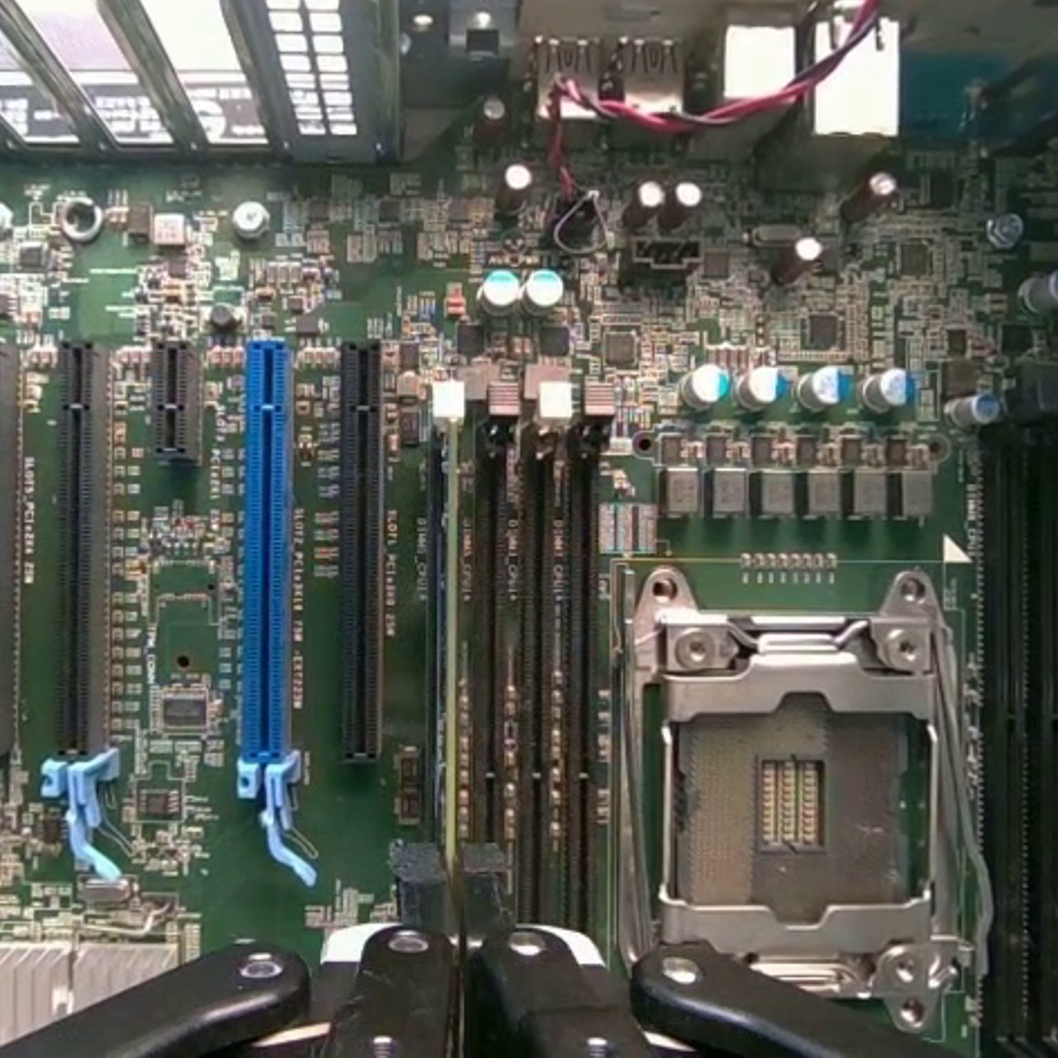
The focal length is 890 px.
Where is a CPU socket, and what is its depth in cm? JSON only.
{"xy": [803, 767], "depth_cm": 19.6}
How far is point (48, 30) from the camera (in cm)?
15.2
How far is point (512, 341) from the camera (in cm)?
20.0
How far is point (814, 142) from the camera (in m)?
0.176
